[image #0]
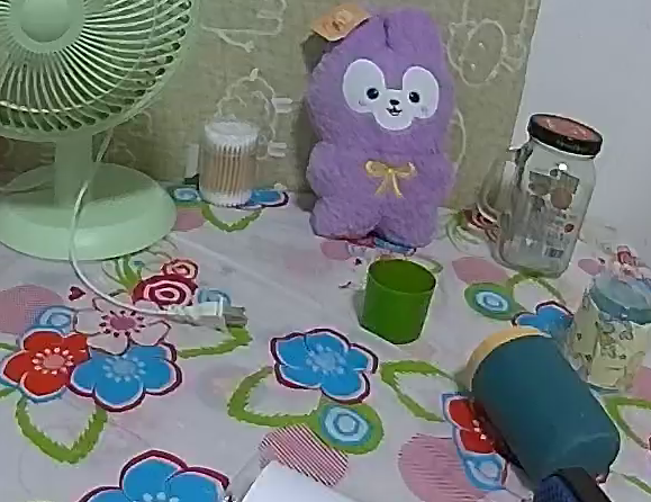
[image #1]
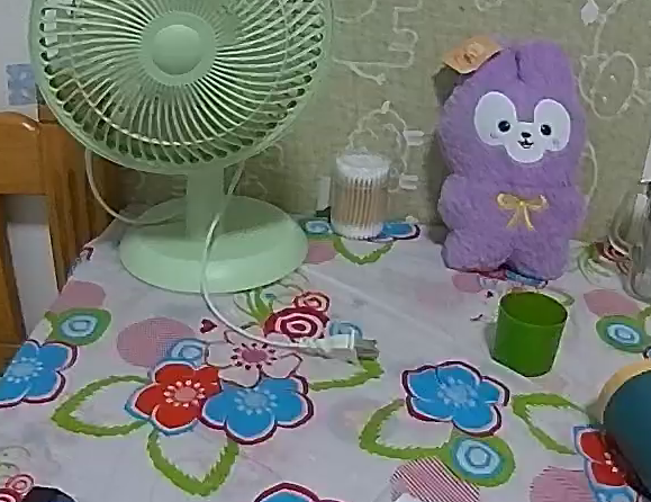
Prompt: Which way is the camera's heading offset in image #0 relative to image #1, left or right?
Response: Right

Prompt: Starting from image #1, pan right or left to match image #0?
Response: Right

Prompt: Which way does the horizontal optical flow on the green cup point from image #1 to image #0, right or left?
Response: Left

